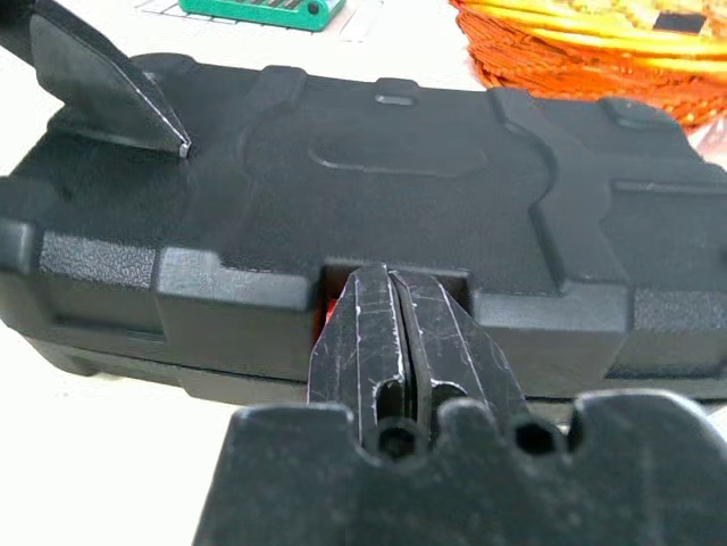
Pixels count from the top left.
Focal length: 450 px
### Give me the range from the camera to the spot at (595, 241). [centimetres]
Close to 12.1cm.

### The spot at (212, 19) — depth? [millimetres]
It's about 378mm away.

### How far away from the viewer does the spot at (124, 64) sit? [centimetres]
Around 13.4cm.

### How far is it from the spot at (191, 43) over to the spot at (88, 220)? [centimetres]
roughly 28.0cm

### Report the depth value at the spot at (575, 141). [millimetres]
Somewhere near 159mm.

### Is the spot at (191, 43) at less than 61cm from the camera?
yes

